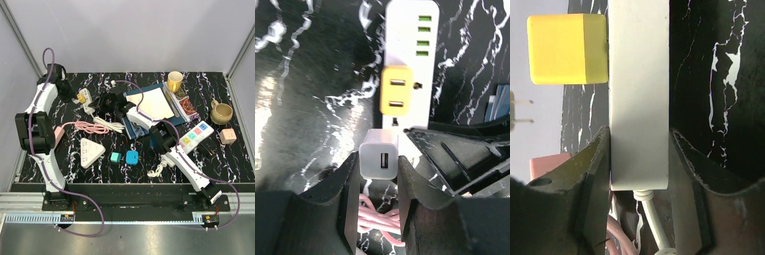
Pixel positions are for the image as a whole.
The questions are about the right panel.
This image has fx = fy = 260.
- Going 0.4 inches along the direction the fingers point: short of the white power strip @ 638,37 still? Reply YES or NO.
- YES
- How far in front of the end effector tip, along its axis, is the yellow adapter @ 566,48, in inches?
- 1.4 inches
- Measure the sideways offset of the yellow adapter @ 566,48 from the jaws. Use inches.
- left by 1.7 inches
